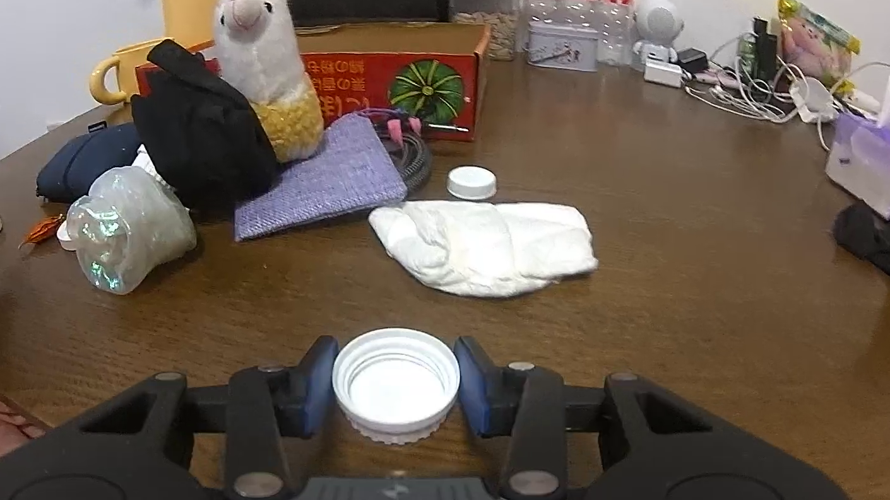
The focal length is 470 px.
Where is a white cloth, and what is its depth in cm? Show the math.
Pixel: (461, 247)
Endpoints: (385, 247), (592, 252)
Apparent span = sqrt((592 - 385)^2 + (252 - 247)^2) = 207 px
Actual span: about 10.2 cm
Distance from the camera = focal length * actual span / apparent span = 470 * 10.2 / 207 = 23.2 cm
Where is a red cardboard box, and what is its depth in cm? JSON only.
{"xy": [429, 71], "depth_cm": 34.1}
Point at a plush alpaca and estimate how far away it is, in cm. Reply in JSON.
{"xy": [257, 53], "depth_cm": 24.5}
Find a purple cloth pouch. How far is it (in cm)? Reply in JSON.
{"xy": [352, 173], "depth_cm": 27.2}
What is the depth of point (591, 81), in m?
0.576
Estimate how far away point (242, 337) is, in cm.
18.6
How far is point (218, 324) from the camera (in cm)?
19.3
